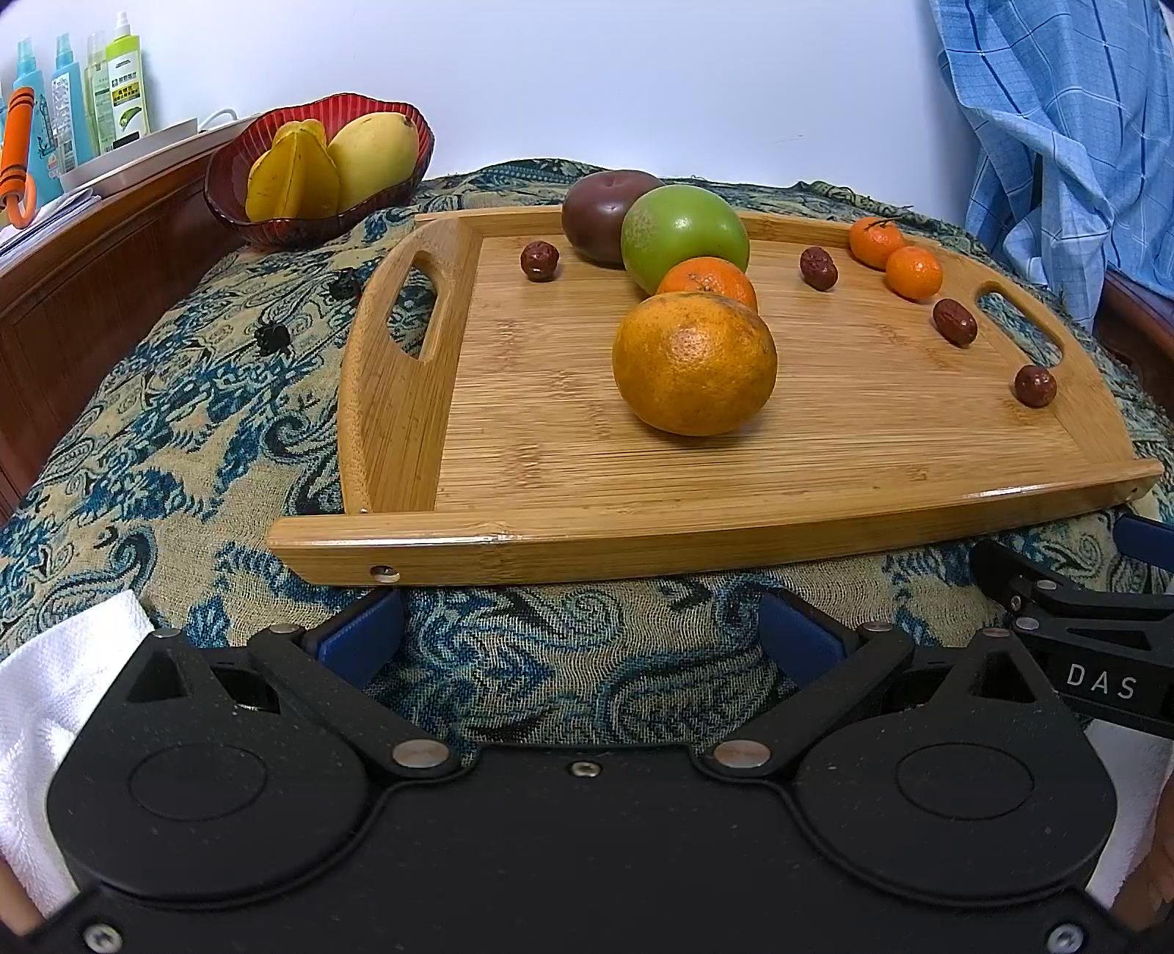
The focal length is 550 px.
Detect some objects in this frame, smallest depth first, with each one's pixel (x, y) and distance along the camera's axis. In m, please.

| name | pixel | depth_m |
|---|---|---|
| orange citrus fruit | [690, 363] | 0.152 |
| wooden serving tray | [486, 434] | 0.186 |
| orange citrus fruit | [716, 275] | 0.198 |
| dark purple fruit | [1034, 386] | 0.202 |
| green round fruit | [668, 226] | 0.214 |
| dark purple fruit | [954, 321] | 0.239 |
| dark purple fruit | [539, 259] | 0.261 |
| dark purple fruit | [594, 209] | 0.262 |
| orange citrus fruit | [913, 272] | 0.268 |
| dark purple fruit | [818, 269] | 0.270 |
| orange citrus fruit | [872, 240] | 0.298 |
| yellow mango | [297, 178] | 0.332 |
| yellow mango | [373, 153] | 0.362 |
| red fruit bowl | [225, 182] | 0.368 |

